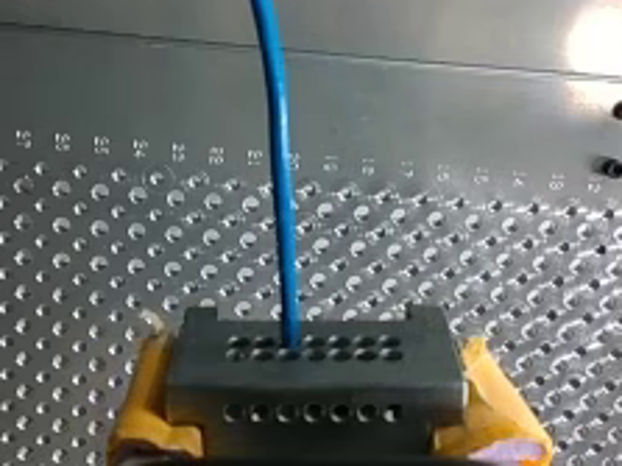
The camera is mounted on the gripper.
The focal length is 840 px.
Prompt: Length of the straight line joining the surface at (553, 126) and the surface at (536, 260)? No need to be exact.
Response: 7cm

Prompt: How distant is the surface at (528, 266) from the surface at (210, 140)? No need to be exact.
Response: 18cm

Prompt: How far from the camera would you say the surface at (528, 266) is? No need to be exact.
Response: 46cm

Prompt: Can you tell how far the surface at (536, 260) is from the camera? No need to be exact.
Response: 46cm

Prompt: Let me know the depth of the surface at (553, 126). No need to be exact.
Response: 44cm

